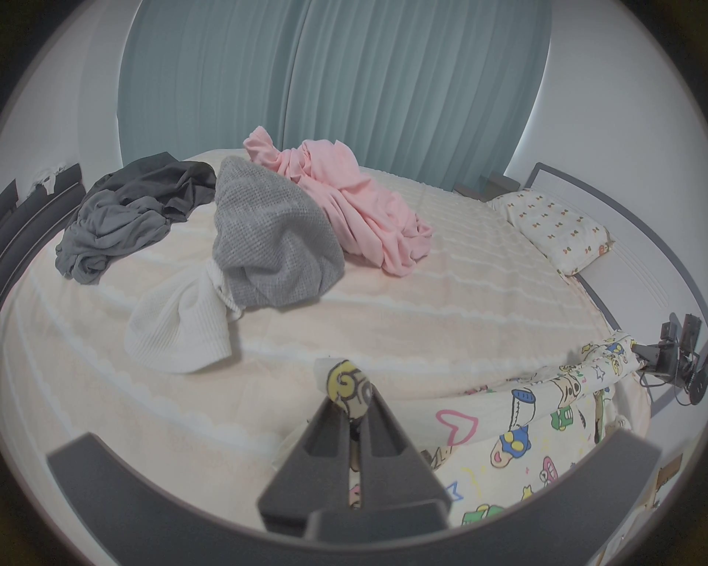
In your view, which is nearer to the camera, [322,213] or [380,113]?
[322,213]

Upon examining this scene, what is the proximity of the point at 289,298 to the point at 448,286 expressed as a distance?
0.229m

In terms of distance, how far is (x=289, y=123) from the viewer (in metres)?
0.972

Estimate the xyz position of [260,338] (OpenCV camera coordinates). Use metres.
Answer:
(-0.082, 0.049, 0.156)

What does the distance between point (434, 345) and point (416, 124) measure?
141.0cm

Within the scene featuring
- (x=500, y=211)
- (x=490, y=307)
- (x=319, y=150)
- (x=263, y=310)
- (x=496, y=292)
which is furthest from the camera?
(x=500, y=211)

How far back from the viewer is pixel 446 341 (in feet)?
0.645

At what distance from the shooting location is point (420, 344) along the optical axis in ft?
0.615

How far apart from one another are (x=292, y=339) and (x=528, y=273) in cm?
59.2

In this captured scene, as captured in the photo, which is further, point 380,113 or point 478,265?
point 380,113

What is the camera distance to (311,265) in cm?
17.7

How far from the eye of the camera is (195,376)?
114 millimetres

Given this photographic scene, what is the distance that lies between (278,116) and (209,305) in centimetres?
137.8

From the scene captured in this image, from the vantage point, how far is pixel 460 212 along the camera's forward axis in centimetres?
65.3

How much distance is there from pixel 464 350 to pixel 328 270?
0.178 meters

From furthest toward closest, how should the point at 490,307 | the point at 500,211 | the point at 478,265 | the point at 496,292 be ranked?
the point at 500,211, the point at 478,265, the point at 496,292, the point at 490,307

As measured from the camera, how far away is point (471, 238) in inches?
18.22

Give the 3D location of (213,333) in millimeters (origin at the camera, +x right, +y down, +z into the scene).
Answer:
(-103, 38, 119)

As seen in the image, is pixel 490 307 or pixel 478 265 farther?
pixel 478 265

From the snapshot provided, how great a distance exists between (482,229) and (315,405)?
71.4 centimetres

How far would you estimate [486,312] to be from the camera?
24.8 centimetres

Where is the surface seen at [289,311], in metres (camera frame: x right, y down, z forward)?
(-0.063, 0.029, 0.183)

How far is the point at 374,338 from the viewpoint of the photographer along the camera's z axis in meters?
0.183
